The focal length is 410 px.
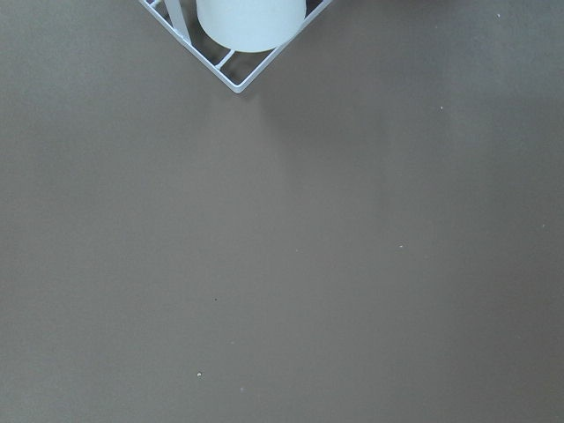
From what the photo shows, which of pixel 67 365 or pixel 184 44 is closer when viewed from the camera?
pixel 67 365

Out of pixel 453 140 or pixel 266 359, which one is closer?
pixel 266 359

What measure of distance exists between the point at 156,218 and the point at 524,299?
33.6 cm

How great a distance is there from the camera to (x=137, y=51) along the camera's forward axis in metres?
0.360

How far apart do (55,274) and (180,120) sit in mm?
166

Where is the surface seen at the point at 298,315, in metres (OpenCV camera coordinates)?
(0.014, 0.087, 0.353)

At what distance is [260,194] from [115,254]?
0.434 feet

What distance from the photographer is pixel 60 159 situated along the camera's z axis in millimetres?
347

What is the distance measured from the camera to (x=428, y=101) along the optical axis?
380 mm

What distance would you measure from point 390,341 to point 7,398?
319 millimetres

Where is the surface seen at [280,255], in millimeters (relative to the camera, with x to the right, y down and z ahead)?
(-2, 36, 356)

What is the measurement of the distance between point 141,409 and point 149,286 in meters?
0.099

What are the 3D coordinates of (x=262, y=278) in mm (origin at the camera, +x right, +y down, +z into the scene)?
(-17, 55, 353)

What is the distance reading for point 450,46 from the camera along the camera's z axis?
15.24 inches

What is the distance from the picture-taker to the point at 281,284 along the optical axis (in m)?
0.354

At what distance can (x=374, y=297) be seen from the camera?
1.180 ft

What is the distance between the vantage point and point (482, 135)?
38.2 centimetres

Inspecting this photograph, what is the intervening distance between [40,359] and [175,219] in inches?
6.13

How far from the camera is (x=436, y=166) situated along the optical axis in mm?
375

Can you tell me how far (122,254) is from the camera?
34.4 centimetres
